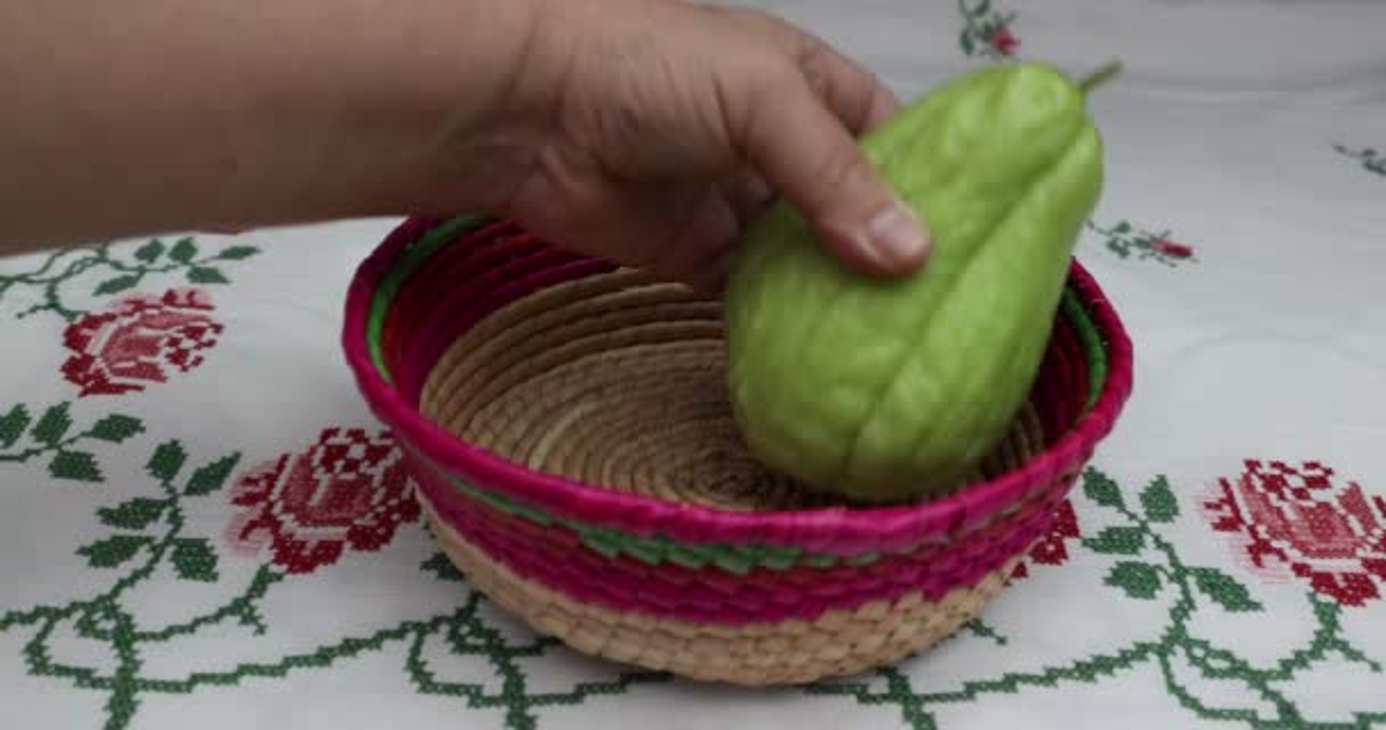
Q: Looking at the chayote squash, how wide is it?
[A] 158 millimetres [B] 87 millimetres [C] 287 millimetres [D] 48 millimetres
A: B
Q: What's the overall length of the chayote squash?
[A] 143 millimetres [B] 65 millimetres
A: A
